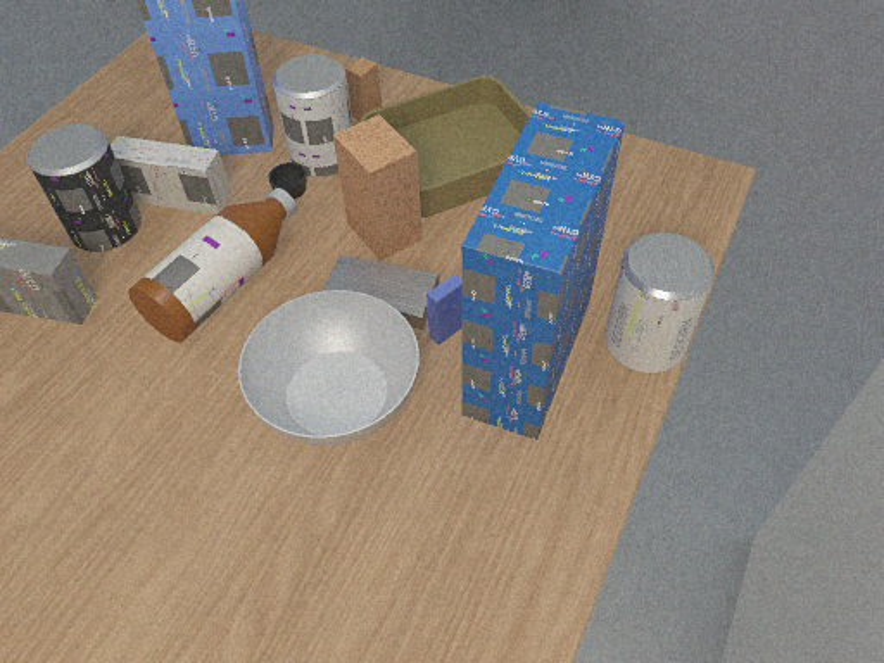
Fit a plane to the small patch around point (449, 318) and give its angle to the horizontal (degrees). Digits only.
90
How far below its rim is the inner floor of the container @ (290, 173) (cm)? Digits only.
1.5
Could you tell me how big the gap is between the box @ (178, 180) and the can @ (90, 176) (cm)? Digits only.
0.6
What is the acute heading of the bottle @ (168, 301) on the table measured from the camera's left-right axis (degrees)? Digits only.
56
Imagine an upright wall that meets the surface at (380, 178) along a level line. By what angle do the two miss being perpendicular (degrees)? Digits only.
89
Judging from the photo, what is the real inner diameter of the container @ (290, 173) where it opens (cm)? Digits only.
3.5
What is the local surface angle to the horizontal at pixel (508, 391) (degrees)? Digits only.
90
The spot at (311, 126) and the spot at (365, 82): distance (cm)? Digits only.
11.1
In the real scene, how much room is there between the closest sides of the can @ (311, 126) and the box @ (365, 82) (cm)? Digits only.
3.6
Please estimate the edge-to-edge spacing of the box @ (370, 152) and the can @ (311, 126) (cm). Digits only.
7.1
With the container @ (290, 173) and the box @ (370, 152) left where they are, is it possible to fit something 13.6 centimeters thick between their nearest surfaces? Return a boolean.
False
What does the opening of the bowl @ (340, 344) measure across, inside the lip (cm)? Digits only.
14.6
